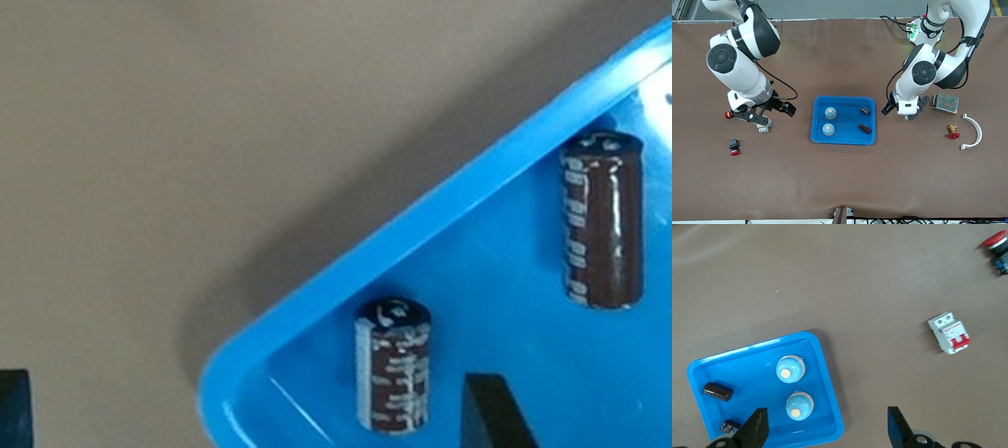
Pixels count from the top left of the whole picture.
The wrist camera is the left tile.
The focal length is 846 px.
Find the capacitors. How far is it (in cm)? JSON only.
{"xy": [603, 218], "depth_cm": 30.4}
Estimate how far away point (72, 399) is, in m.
0.373
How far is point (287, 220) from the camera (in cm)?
34.4
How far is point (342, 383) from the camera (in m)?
0.359
